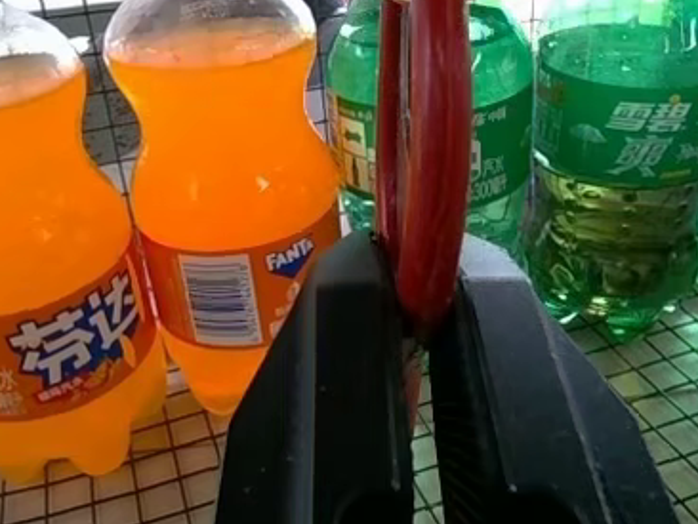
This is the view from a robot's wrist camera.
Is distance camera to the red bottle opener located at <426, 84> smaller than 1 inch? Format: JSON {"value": false}
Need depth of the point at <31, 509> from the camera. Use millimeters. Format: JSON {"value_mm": 232}
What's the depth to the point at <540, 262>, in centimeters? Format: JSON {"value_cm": 27.9}
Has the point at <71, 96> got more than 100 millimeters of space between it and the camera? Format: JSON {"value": true}
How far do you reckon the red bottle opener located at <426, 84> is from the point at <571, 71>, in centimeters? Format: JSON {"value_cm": 19.1}
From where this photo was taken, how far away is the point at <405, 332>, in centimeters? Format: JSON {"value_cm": 7.4}
